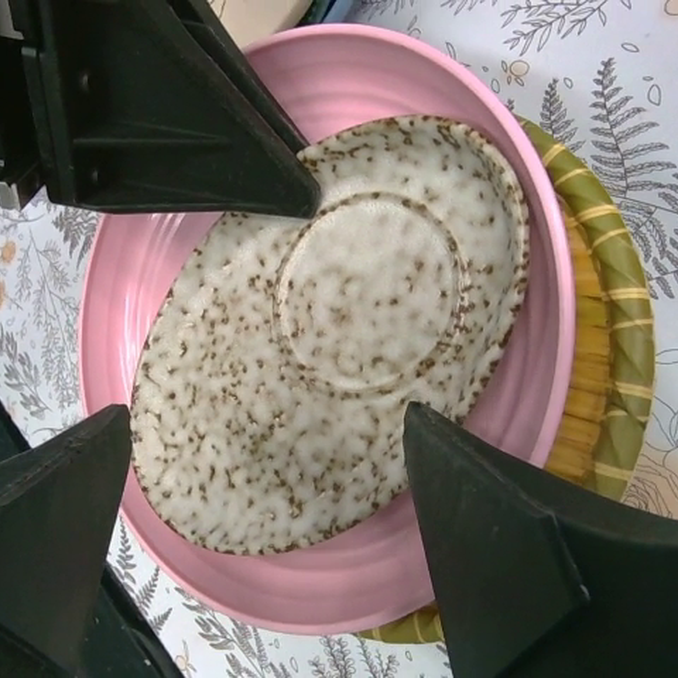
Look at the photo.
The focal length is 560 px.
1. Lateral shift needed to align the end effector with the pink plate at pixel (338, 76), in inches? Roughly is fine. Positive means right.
1
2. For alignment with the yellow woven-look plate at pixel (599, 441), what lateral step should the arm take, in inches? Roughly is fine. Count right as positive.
3
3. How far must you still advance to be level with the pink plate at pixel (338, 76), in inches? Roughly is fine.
4
